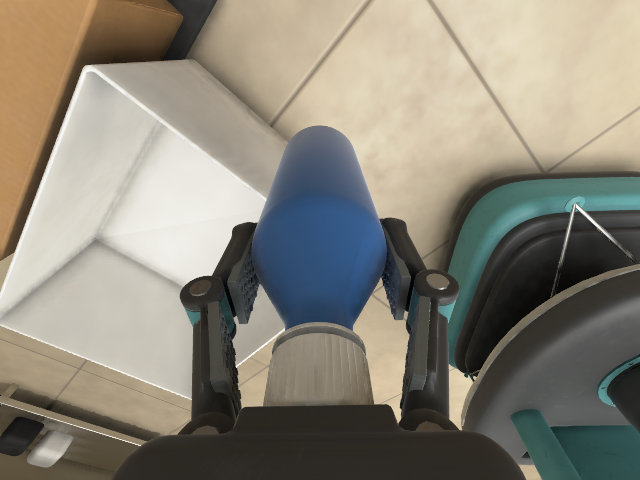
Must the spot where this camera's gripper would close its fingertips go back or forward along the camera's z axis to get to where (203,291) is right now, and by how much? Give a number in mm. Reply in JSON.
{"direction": "back", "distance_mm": 38}

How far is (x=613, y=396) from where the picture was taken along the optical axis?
1.378ft

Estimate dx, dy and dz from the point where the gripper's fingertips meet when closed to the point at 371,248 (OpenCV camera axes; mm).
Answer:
(20, -3, -30)

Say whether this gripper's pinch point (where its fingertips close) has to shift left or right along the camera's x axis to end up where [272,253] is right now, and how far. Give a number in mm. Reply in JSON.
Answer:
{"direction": "left", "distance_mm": 17}

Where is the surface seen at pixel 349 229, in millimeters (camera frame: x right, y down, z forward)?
(11, -4, 102)

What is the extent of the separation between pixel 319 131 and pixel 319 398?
0.575 ft

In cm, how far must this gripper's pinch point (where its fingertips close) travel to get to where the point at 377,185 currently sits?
50.3

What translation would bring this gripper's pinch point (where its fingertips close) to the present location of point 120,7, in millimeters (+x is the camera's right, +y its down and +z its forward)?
(-216, -259, 169)

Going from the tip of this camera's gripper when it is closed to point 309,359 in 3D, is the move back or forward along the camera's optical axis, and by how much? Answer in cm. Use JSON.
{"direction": "back", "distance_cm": 6.8}

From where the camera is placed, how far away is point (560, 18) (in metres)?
0.448

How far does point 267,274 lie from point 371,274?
0.039m

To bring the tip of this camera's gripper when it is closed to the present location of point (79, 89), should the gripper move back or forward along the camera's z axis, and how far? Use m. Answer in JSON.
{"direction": "forward", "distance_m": 0.142}

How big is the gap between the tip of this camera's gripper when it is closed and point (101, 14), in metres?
0.361

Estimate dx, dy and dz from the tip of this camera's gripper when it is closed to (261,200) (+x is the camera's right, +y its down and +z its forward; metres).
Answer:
(-0.130, -0.094, 0.488)

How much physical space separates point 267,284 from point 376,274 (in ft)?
0.138

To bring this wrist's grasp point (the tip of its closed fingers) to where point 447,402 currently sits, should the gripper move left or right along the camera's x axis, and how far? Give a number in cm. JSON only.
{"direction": "right", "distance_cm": 3.4}

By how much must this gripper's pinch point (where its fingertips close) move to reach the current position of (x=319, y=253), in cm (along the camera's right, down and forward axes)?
(0.0, -0.2, -4.1)

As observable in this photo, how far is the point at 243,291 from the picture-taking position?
0.361 ft

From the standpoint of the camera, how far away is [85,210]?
507mm

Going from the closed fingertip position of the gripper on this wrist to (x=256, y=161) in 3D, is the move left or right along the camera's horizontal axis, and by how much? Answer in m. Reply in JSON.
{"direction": "left", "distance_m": 0.088}
